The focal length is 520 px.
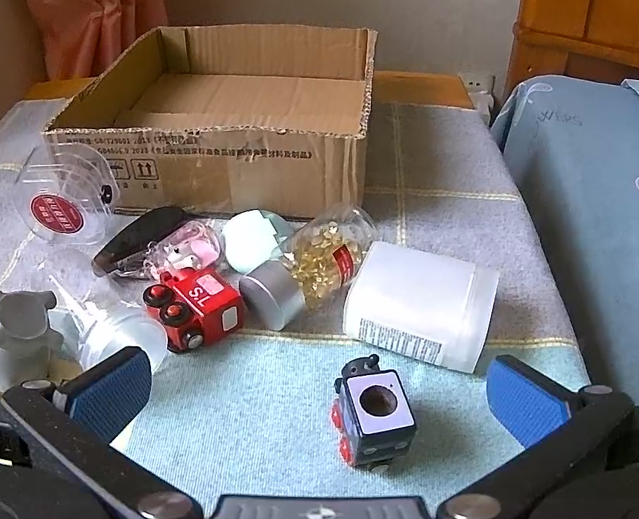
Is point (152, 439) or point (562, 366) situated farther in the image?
point (562, 366)

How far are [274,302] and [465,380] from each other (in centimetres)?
12.4

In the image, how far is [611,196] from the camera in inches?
23.89

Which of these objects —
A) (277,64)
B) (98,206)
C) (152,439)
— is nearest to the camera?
(152,439)

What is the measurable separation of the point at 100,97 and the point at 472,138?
0.367m

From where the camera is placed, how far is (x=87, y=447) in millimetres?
70

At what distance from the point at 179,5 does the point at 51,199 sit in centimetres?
87.2

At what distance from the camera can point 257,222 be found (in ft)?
1.222

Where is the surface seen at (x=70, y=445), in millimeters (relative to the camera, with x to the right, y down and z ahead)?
(-38, 29, 70)

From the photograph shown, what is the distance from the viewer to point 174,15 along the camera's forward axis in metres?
1.055

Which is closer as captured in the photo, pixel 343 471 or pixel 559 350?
pixel 343 471

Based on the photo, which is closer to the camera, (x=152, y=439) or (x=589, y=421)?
(x=589, y=421)

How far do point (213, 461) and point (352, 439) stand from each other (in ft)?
0.261

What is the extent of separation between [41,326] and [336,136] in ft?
0.732

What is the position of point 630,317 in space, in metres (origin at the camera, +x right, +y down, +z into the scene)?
(0.321, 0.063, 0.473)

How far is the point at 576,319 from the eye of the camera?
20.02 inches

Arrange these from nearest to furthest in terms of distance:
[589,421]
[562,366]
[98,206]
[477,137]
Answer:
[589,421]
[562,366]
[98,206]
[477,137]

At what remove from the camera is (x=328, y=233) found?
1.121 feet

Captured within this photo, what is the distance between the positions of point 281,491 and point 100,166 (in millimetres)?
269

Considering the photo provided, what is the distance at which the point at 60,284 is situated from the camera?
353mm

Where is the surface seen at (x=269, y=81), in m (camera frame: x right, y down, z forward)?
(-0.055, -0.198, 0.560)

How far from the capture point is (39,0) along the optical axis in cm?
72.4

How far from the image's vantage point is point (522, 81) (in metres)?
0.885
